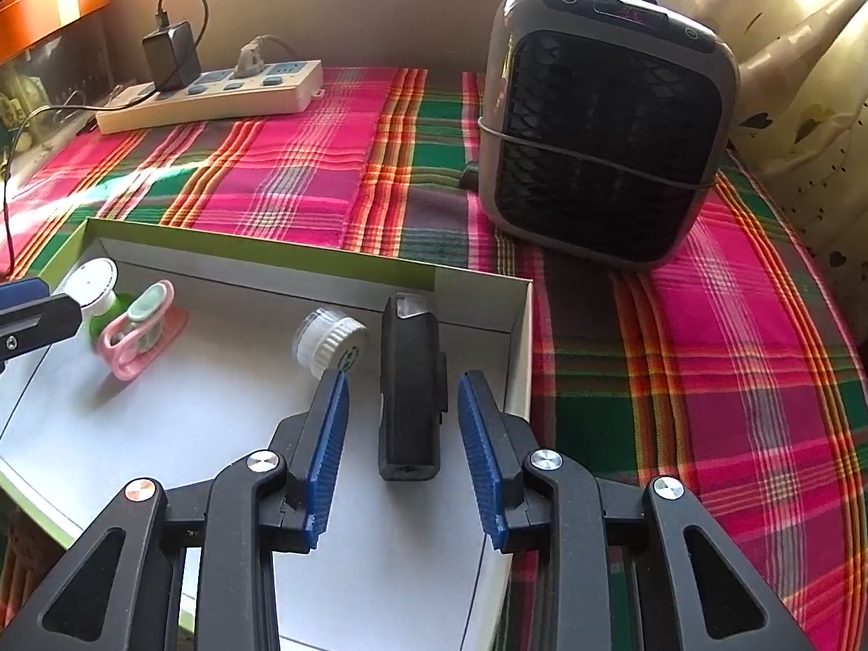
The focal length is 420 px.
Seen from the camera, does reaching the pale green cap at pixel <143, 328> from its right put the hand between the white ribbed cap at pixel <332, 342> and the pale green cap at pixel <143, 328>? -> yes
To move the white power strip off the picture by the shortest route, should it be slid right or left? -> left
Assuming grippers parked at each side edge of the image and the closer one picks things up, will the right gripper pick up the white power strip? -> no
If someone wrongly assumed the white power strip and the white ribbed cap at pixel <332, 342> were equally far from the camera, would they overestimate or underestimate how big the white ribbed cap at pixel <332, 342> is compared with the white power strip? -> overestimate
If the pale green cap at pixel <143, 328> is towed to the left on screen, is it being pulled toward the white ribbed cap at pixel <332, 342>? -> no
